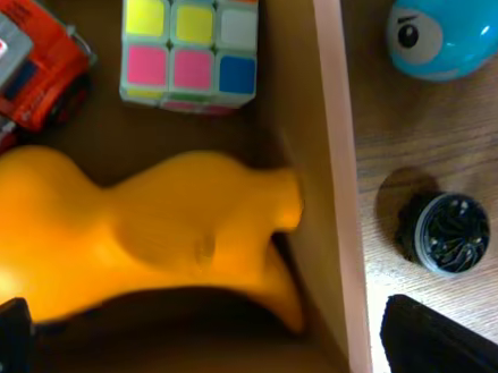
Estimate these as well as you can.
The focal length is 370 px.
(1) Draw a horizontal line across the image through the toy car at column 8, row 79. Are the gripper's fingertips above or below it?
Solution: Below.
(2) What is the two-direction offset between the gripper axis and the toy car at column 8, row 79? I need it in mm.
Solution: Left 71mm, up 49mm.
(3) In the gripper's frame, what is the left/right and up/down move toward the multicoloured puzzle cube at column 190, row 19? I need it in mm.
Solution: Left 9mm, up 68mm.
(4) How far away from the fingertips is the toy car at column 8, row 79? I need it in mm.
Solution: 107mm.
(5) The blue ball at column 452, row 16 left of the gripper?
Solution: Nope.
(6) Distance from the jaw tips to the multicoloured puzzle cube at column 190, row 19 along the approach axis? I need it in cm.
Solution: 9.6cm.
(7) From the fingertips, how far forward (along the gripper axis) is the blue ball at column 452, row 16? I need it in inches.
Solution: 5.3in.
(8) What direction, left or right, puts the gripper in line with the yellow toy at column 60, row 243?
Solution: Left.
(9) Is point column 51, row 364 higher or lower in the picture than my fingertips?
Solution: Lower.
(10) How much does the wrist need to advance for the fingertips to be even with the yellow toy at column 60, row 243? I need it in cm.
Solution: 4.0cm.
